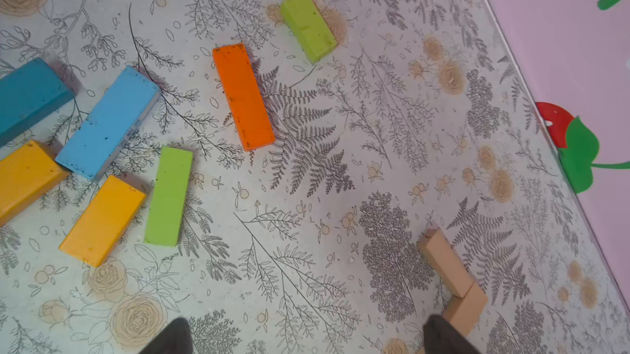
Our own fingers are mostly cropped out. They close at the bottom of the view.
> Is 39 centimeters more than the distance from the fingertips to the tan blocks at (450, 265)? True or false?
True
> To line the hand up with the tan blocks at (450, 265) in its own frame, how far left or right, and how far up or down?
Right 161 millimeters and down 136 millimeters
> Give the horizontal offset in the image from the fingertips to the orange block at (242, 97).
Left 59 millimeters
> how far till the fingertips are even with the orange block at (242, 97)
196 millimeters
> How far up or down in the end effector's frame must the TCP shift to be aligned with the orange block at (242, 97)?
Up 34 millimeters
